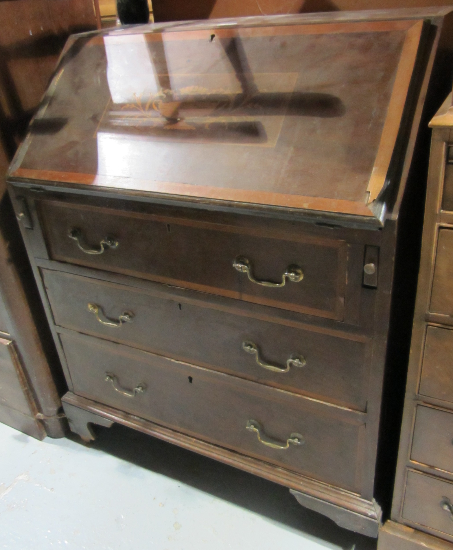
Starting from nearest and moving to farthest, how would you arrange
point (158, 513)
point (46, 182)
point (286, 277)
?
point (286, 277)
point (46, 182)
point (158, 513)

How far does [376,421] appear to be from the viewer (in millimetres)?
925

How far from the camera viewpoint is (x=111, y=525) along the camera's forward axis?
4.03 feet

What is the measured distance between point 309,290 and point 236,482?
75 centimetres

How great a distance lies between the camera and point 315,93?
2.94 feet

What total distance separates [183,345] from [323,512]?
1.66 feet

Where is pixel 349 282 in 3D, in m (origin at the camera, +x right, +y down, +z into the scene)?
(0.22, 0.01, 0.82)

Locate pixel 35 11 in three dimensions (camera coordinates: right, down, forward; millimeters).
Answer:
(-499, -689, 1202)

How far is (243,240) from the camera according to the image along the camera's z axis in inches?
35.0

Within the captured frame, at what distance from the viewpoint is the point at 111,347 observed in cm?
123

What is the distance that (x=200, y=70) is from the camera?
104 centimetres

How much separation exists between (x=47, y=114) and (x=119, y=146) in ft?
0.89

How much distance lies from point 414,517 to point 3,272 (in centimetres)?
118

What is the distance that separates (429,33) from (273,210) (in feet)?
1.45

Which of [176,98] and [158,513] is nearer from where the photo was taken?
[176,98]

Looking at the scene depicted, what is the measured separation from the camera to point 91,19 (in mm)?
1363

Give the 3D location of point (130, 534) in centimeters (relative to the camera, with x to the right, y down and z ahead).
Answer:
(-25, 68, 120)

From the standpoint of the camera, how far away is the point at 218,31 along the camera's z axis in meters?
1.05

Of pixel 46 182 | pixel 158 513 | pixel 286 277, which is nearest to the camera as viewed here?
pixel 286 277

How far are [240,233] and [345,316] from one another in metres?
0.25

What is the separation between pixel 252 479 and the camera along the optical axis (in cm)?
135

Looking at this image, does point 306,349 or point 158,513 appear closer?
point 306,349

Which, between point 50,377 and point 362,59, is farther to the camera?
point 50,377
